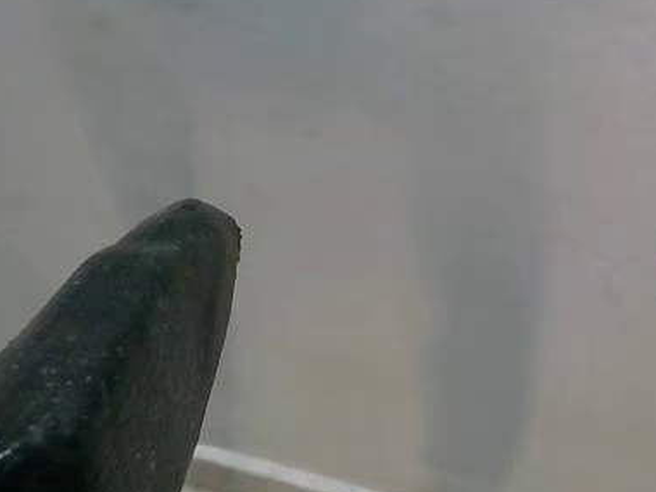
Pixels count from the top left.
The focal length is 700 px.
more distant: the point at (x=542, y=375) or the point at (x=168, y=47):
The point at (x=542, y=375)
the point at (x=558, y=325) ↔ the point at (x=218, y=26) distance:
342 mm
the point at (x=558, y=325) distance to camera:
550 mm
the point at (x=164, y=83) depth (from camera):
536 mm
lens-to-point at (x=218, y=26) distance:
483 mm
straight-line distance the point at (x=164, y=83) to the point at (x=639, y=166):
346 mm
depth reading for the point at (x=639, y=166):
432 mm
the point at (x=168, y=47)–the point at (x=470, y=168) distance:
234 mm
